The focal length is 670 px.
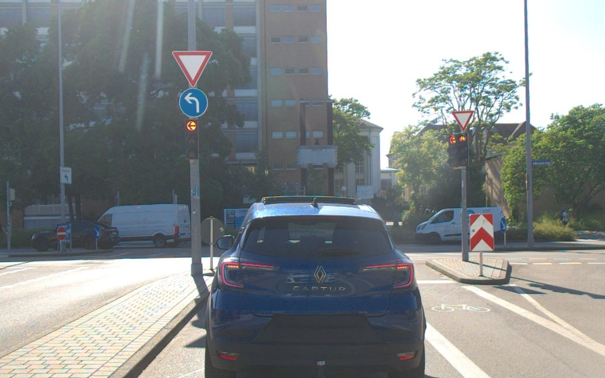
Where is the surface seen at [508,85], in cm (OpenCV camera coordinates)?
(2140, -1023, 6922)

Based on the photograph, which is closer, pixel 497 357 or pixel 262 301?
pixel 262 301

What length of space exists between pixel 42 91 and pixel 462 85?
39801 mm

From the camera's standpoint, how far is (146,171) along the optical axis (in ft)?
169

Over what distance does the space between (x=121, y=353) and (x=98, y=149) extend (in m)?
44.9

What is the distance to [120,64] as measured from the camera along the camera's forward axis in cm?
5092

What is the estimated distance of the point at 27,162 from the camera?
175 ft

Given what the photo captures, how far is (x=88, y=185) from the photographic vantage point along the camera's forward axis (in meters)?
51.1

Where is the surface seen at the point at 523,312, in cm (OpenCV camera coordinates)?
(327, 173, 978)

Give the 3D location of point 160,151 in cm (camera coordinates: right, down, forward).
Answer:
(-1119, -279, 5291)

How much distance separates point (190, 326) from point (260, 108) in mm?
72499

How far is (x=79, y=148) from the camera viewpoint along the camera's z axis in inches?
1921

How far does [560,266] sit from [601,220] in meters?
33.3

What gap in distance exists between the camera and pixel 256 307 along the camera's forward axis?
16.2 ft

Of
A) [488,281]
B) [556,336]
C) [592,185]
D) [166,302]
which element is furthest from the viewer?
[592,185]

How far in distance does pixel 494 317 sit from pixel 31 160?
4980cm

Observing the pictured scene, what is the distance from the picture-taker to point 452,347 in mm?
7274

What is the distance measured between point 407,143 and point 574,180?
37043 millimetres

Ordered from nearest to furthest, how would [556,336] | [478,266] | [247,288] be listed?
[247,288] < [556,336] < [478,266]

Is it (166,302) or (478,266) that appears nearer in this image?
(166,302)

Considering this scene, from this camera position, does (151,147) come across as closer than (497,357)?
No

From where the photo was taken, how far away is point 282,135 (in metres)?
80.2

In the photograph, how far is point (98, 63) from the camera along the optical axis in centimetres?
5020
